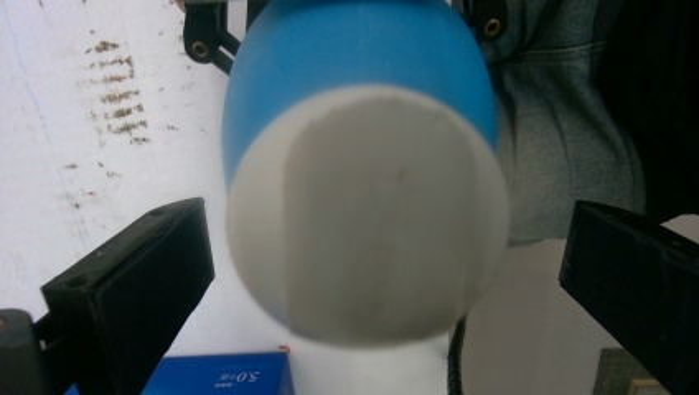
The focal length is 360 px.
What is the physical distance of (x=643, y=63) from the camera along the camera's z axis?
0.291m

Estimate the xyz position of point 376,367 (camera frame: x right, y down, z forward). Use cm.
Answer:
(2.4, 15.2, 31.8)

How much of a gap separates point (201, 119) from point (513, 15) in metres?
0.306

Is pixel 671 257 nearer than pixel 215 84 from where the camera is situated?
Yes

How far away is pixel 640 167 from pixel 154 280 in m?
0.422

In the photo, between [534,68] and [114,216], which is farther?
[534,68]

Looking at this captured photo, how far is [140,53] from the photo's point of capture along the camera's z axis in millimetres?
246

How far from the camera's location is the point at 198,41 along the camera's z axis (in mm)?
119

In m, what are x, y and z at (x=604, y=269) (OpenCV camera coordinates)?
(0.068, 0.019, 0.095)

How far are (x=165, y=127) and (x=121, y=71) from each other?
0.047 meters

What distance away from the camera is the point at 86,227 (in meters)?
0.283

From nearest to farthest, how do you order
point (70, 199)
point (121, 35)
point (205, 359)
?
point (121, 35), point (70, 199), point (205, 359)

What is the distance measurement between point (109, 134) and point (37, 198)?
0.083m

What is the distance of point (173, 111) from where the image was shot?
0.257 meters

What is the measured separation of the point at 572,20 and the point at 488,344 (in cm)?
92.7

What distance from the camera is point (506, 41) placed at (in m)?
0.372

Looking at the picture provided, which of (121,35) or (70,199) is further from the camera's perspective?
(70,199)

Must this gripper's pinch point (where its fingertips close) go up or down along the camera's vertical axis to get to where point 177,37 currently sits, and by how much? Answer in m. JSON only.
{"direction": "up", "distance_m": 0.118}

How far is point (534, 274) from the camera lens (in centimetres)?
95.3

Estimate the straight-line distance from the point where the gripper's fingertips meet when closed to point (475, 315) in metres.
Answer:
0.992

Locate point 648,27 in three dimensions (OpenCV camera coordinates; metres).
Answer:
(0.234, -0.134, 0.278)

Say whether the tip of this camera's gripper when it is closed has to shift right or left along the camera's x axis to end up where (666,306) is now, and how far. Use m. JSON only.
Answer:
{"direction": "right", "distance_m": 0.062}

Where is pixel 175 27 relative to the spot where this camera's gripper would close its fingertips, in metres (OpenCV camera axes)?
(-0.128, -0.124, 0.128)

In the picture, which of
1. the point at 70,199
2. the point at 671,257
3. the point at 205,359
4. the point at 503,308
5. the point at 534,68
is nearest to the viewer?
the point at 671,257

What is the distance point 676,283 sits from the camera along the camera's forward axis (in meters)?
0.077

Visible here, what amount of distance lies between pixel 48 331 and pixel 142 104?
22.7 centimetres

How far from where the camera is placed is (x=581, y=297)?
10.4 centimetres
